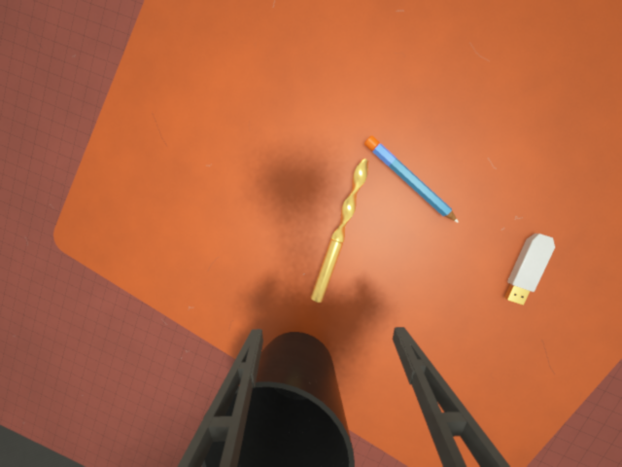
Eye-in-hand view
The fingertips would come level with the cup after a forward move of 3.1 centimetres.
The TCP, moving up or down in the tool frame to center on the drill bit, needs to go 1.6 centimetres up.
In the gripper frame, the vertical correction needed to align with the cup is 12.3 centimetres down.
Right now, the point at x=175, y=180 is 18.0 centimetres from the gripper tips.
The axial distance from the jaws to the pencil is 9.1 centimetres.
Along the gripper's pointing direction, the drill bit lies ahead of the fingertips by 8.4 centimetres.
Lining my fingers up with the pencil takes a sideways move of 6.6 centimetres to the right.
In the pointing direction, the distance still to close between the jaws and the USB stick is 6.0 centimetres.
